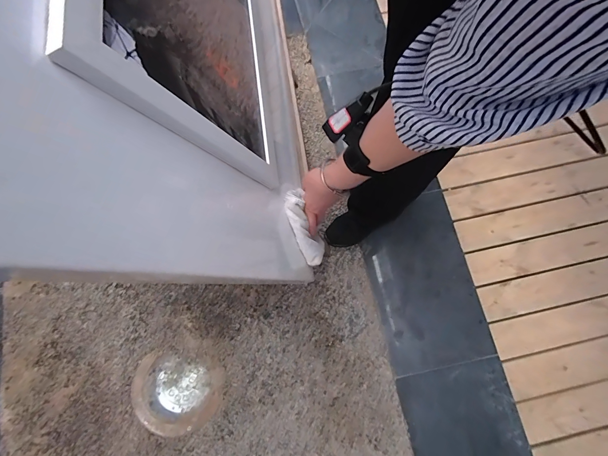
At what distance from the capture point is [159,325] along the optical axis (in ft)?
2.887

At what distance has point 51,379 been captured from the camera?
2.869ft

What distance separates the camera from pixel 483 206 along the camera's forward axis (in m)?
1.010

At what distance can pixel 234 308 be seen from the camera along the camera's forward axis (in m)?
0.893

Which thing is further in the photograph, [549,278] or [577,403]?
[549,278]

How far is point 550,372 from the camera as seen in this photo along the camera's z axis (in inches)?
34.97

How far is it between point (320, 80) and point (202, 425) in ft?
3.709

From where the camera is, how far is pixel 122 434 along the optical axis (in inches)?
32.57

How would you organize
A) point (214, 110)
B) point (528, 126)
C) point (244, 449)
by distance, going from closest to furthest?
point (528, 126)
point (214, 110)
point (244, 449)

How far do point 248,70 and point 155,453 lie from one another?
3.151 ft

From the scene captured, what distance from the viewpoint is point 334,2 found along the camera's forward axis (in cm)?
117.4

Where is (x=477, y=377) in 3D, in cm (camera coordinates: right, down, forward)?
(46.6, 40.2, 82.7)

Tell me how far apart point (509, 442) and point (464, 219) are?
613mm

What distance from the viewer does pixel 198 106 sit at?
0.341 m

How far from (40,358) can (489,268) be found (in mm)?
1359

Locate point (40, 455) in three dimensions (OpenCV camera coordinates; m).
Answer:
(-0.717, 0.619, 0.836)

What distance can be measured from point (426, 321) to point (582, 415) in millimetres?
482

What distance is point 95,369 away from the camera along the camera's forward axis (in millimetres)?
870

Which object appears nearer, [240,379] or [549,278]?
[240,379]

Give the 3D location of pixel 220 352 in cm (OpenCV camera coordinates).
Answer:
(-23.5, 35.2, 86.8)

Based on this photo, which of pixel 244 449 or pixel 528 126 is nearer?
pixel 528 126

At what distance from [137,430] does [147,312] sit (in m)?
0.308

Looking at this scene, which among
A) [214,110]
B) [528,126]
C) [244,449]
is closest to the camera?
[528,126]
